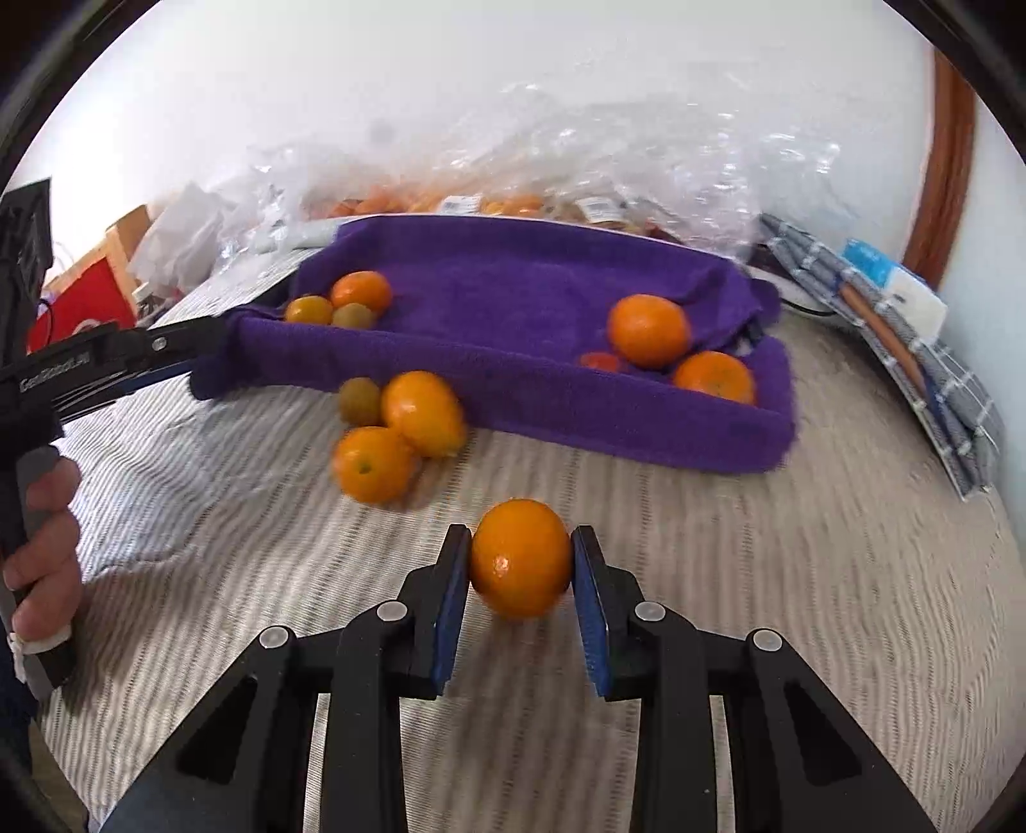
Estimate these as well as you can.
If the small greenish-brown fruit near (354, 316) and the orange near (521, 559) were lined up directly in front of the lens without changing how far each is from it, which would be at least partly hidden, the orange near (521, 559) or the small greenish-brown fruit near (354, 316)? the small greenish-brown fruit
If this photo were rotated 90 degrees clockwise, would the orange near (521, 559) end up below or above the small greenish-brown fruit near (354, 316)? below
A tray lid slides in from the camera's right side. Which is hidden first: the orange near (521, 559) or the small greenish-brown fruit near (354, 316)? the orange
If y counts upward from the bottom of the image, does min(y of the orange near (521, 559), y of the small greenish-brown fruit near (354, 316)) equal the y of the orange near (521, 559)? yes
Viewed upside down, would the orange near (521, 559) look lower in the photo than the small greenish-brown fruit near (354, 316)? no
